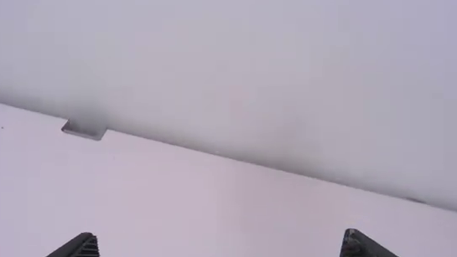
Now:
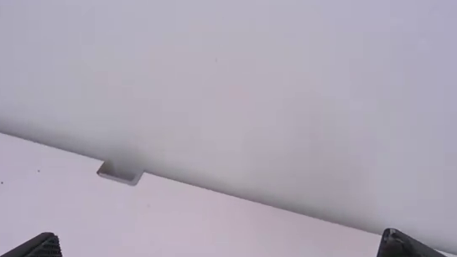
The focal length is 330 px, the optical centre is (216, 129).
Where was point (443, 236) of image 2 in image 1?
[374, 177]
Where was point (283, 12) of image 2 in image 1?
out of view
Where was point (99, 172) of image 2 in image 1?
[63, 129]
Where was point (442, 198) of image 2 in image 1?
[372, 142]
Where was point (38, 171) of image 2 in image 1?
[2, 127]
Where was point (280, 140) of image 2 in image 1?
[233, 92]
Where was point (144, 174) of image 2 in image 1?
[107, 131]
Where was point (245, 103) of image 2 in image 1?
[200, 57]
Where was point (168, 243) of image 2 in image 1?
[132, 186]
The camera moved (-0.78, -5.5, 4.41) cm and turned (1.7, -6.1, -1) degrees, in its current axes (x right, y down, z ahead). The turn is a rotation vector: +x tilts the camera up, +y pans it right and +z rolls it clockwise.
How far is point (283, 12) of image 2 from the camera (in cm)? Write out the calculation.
In image 1: out of view, so can't triangulate
Depth by eye ≈ 35.8 cm
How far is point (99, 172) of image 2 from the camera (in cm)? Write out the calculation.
In image 1: (63, 129)
Lens distortion: small
Corrected for the turn = (63, 129) rotated by (-1.7, 6.1, 1) degrees = (104, 136)
Shift in y = 136 - 172 = -36 px
Pixels from centre = 136 - 129 = 7 px
Depth = (focal length · move down - pixels from centre · move ahead) / shift = (330 · (-5.5) - 7 · 4.41) / (-36) = (-1815 - 30.87) / (-36) = -1845.87 / (-36) = 51.3 cm
